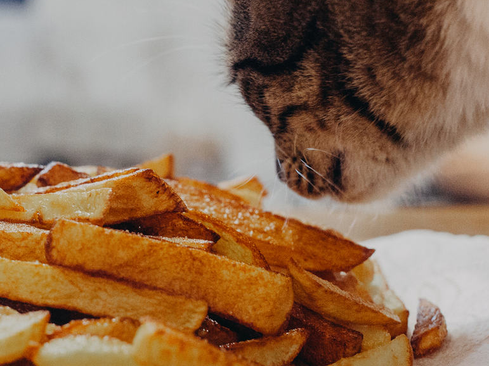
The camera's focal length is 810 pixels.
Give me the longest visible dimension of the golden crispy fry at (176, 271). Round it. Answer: 7 centimetres
